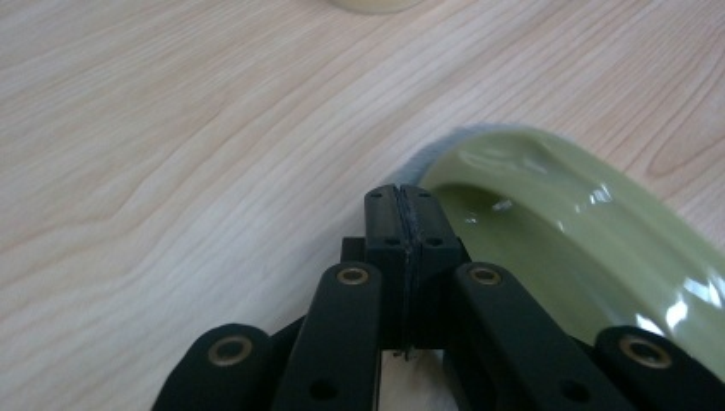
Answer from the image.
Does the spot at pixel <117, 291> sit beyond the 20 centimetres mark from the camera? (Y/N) N
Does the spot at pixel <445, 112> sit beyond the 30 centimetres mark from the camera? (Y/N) N
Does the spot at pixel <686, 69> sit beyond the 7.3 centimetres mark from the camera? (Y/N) Y
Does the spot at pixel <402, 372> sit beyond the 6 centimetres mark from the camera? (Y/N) Y
